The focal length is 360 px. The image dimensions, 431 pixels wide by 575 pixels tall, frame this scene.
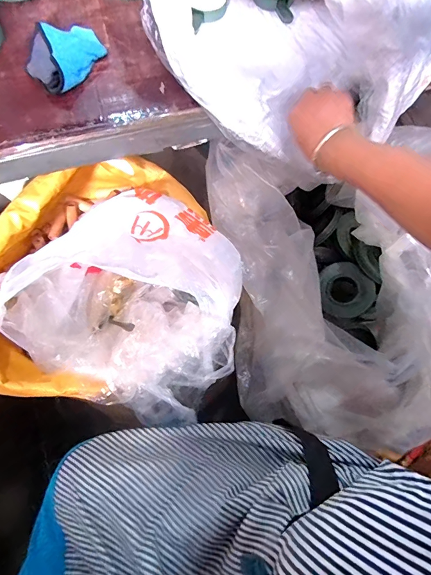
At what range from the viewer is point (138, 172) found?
64.9cm

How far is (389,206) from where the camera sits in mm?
418

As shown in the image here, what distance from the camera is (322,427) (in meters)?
0.647

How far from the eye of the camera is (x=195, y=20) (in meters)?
0.606

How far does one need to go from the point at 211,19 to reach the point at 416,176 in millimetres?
462

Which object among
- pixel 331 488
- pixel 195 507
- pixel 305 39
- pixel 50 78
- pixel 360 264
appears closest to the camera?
pixel 331 488

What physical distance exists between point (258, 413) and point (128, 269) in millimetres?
329

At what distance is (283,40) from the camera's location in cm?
59.9

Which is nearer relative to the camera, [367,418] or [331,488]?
[331,488]

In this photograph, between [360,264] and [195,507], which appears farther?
[360,264]

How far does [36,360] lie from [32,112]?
37.1 centimetres

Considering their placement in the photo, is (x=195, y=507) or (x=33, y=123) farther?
(x=33, y=123)

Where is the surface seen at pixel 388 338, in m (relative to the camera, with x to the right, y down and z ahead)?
(0.352, 0.104, 0.735)

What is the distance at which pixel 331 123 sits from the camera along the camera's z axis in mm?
472

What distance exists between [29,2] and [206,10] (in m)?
0.311

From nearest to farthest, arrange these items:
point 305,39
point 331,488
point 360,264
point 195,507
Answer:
point 331,488
point 195,507
point 305,39
point 360,264

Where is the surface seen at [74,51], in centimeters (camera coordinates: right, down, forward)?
(-21.2, -35.7, 54.5)

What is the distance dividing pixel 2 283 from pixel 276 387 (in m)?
0.462

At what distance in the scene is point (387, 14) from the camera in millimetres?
438

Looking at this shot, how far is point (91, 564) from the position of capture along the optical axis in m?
0.406

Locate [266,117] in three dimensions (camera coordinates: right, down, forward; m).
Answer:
(0.079, -0.264, 0.560)

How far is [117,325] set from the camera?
58.8 centimetres

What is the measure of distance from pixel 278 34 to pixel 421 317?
1.723 feet
